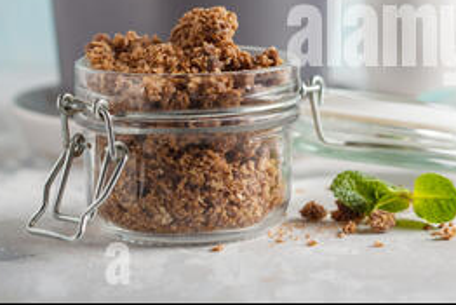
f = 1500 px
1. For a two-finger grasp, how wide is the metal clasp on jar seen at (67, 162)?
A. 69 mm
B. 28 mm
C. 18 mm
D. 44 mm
B
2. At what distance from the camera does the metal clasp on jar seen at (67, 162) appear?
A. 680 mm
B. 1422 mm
A
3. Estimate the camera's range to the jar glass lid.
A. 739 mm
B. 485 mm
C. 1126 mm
A
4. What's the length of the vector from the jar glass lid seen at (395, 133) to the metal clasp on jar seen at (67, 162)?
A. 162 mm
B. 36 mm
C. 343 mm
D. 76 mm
A
